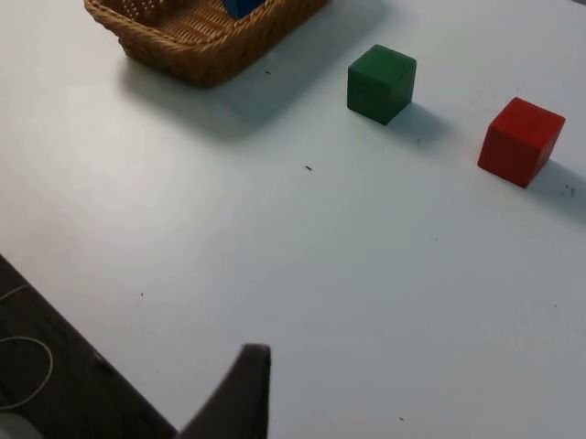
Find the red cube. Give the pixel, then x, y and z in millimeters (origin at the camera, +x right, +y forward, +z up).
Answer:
[519,141], at (195, 482, 81)

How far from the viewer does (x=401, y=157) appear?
0.54 meters

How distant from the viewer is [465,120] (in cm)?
57.2

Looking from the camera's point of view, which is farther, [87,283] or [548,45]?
[548,45]

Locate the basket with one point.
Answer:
(202, 41)

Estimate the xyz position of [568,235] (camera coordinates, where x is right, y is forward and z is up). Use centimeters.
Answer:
(23.4, 47.9, 0.0)

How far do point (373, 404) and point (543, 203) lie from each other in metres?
0.25

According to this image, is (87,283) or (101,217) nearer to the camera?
(87,283)

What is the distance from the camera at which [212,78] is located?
23.80 inches

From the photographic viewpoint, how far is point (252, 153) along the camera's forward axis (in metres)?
0.56

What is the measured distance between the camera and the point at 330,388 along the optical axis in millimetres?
404

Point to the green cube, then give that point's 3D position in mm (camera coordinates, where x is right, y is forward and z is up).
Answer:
(381, 83), at (86, 537, 146)

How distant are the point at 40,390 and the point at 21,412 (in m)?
0.06

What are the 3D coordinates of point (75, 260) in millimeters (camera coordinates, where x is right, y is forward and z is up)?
(-187, 485, -21)

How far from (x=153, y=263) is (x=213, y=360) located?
0.357 ft

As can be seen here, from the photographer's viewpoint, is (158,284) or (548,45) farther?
(548,45)

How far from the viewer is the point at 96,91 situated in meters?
0.63

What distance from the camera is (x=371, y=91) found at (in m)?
0.55

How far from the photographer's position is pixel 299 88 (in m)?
0.62

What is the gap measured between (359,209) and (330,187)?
38mm
